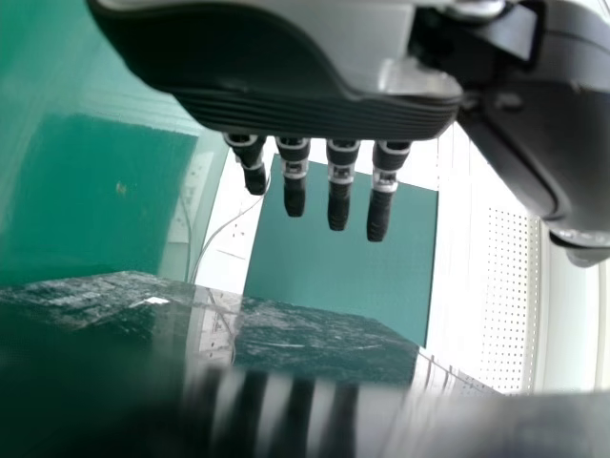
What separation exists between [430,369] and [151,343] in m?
0.15

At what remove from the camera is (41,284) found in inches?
6.96

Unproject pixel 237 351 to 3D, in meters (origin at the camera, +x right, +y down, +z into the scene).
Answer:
(-0.037, 0.064, 0.172)

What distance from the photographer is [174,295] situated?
0.852 feet

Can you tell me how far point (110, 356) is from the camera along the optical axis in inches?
4.94

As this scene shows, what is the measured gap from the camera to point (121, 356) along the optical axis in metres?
0.13

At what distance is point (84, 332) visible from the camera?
0.14m

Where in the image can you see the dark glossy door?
(287, 329)

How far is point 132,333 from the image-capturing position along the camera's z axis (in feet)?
0.51

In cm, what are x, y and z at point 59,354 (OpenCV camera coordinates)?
(-9.3, 4.9, 11.1)

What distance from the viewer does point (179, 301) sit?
24.3cm

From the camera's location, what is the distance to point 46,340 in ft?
0.38
